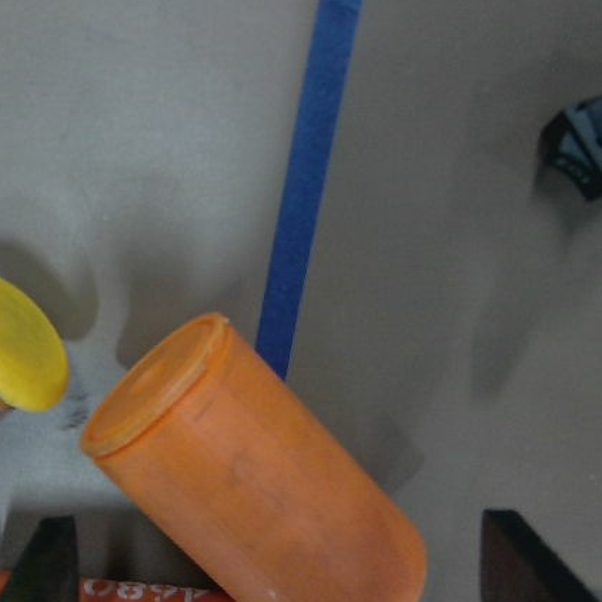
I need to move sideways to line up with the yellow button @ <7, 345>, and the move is 6.1 centimetres left.
